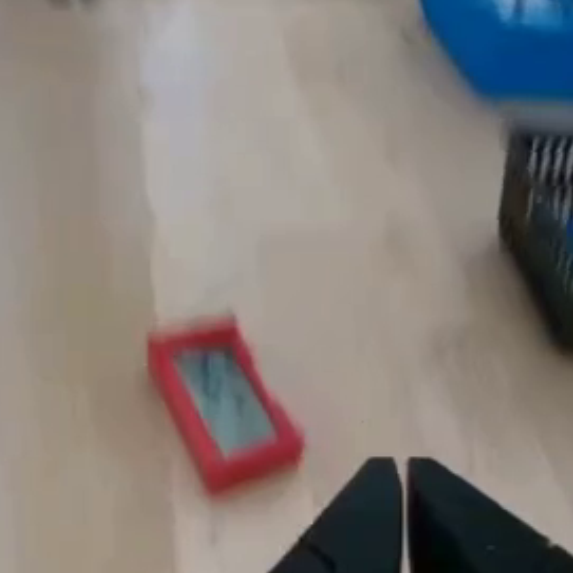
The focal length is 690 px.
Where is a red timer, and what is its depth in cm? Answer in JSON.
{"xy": [237, 430], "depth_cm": 23.8}
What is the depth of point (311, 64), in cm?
42.4
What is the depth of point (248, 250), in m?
0.307
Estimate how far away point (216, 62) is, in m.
0.406
